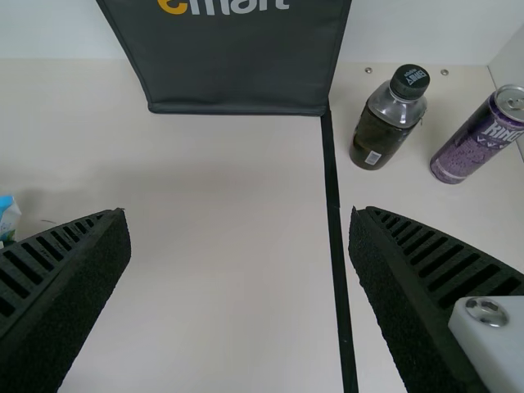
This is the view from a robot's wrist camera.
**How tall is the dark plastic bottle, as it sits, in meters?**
roughly 0.168 m

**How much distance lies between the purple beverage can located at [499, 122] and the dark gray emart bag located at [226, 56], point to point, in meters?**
roughly 0.349 m

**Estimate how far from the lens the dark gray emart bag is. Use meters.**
roughly 0.443 m

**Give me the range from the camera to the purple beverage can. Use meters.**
roughly 0.366 m

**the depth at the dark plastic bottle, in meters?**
roughly 0.389 m

